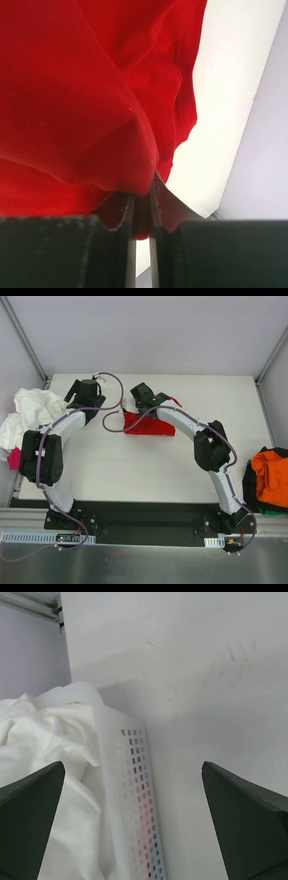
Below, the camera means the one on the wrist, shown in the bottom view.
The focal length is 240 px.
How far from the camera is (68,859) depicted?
0.212 m

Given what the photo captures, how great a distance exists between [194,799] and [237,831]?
175 millimetres

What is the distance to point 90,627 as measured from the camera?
0.367 meters

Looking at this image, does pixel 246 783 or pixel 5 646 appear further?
pixel 5 646

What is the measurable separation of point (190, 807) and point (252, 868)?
0.623 feet

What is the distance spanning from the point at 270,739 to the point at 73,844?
0.206m

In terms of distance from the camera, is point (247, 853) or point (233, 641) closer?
point (247, 853)

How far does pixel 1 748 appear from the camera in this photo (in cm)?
23.0

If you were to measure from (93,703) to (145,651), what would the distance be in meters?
0.132

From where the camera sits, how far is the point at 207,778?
143 millimetres

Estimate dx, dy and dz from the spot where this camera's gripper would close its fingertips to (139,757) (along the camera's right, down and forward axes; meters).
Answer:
(0.003, 0.006, 0.125)

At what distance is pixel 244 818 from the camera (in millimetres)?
94

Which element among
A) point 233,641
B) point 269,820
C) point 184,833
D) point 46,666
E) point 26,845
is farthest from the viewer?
point 46,666

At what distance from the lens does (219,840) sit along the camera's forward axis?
122 millimetres

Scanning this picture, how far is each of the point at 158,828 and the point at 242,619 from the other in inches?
10.00

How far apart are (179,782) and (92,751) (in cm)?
11.4

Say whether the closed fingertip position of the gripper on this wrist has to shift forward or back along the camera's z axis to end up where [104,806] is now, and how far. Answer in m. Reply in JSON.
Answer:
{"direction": "forward", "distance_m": 0.081}

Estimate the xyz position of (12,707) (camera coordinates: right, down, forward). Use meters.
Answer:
(-0.139, -0.030, 0.242)

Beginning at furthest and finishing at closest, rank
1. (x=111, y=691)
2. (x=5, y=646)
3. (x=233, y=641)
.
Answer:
(x=5, y=646) → (x=111, y=691) → (x=233, y=641)

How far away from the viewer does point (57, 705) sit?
0.246m

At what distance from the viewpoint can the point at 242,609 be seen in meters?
0.228

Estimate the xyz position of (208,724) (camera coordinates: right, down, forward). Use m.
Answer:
(0.070, -0.012, 0.255)

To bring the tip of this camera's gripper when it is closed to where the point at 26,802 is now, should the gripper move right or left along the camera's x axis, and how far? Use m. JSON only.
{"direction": "left", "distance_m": 0.042}

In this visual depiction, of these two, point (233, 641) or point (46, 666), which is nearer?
point (233, 641)

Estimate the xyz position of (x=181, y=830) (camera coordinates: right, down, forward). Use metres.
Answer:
(0.045, 0.114, 0.283)

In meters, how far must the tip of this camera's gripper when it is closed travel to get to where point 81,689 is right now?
0.107

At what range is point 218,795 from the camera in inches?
4.83
